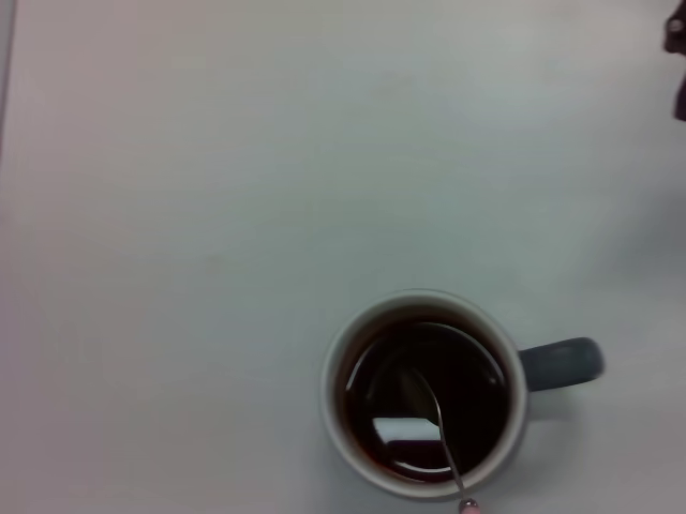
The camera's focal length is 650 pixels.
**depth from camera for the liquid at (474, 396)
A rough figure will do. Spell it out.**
three hundred eight millimetres

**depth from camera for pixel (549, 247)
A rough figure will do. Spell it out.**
three hundred forty-two millimetres

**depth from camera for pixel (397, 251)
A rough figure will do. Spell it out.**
three hundred fifty-six millimetres

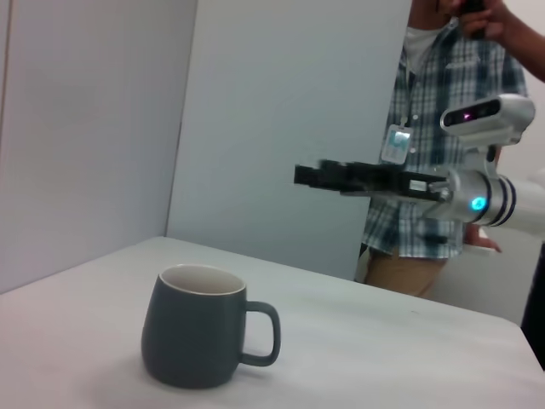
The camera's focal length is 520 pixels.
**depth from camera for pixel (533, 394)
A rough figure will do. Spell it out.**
five hundred forty-one millimetres

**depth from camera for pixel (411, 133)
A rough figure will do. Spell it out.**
one thousand four hundred fifty-two millimetres

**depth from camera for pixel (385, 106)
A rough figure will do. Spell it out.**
nine hundred twenty-nine millimetres

